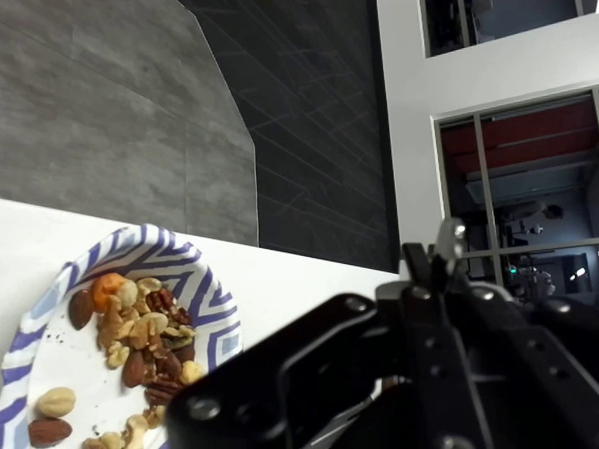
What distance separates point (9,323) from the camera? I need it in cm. 21.5
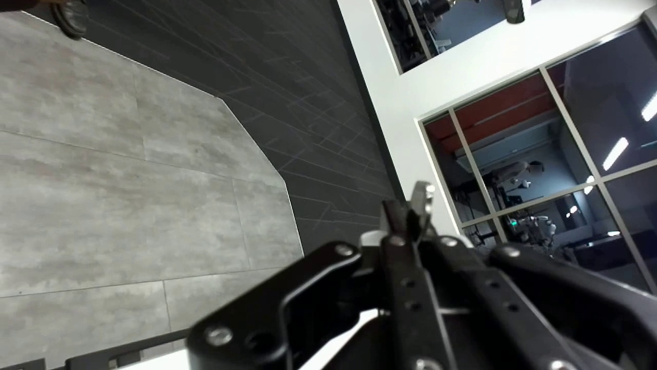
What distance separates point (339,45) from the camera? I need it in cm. 419.3
